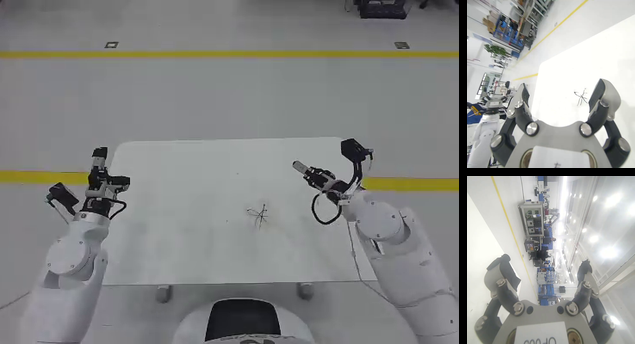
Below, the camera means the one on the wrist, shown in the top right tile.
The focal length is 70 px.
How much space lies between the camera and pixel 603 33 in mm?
327

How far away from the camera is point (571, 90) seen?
44.1 centimetres

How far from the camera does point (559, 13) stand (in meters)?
2.101

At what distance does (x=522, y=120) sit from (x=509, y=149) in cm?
2.2

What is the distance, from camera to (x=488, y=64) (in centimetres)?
611.4

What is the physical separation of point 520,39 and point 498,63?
341.5 centimetres

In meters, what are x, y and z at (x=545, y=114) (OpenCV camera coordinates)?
(-0.038, 0.244, 0.605)

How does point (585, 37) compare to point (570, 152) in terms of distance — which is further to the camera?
point (585, 37)

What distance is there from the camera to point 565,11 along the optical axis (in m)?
1.861

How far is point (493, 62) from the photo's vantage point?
6.191 m

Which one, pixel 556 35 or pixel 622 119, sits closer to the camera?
pixel 622 119

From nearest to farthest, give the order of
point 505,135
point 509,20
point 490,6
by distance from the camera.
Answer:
point 505,135
point 509,20
point 490,6

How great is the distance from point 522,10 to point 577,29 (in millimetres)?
3597

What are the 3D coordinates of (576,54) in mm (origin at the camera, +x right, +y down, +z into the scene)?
(177, -202, 451)

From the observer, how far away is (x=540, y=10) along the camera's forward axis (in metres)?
3.088

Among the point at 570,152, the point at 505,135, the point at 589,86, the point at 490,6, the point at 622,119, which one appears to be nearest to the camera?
the point at 570,152

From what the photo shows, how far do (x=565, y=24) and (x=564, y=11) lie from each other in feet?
1.785

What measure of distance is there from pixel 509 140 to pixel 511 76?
19.722 feet

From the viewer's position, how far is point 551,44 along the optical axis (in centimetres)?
217.5

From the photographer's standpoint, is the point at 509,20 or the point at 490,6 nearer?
the point at 509,20

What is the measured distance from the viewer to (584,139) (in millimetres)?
53

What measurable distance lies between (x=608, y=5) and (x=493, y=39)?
559.9 centimetres

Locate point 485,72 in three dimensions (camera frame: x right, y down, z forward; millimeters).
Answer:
(-4954, -900, 6077)
